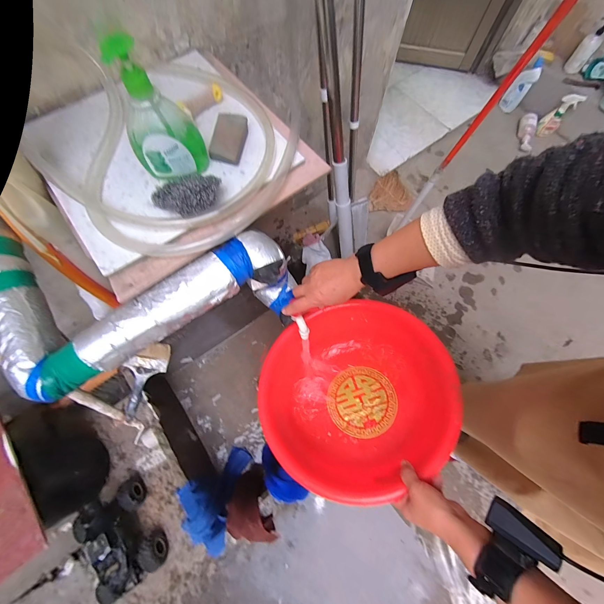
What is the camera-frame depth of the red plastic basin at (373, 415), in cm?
58.2
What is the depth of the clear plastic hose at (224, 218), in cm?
45.0
